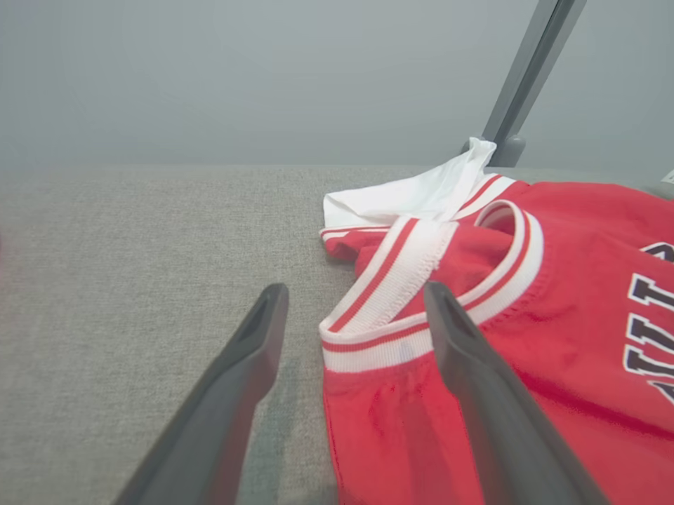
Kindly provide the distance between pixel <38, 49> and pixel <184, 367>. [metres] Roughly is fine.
0.45
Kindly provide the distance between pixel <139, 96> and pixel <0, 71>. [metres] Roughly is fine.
0.14
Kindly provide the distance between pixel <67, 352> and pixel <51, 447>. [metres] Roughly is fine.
0.04
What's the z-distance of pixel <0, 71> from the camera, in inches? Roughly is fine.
16
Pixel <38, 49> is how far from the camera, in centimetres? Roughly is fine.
39
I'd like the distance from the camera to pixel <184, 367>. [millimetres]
146
